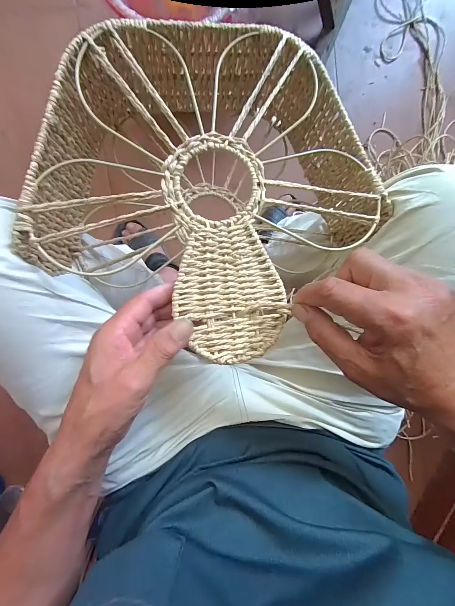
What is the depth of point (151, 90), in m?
0.252
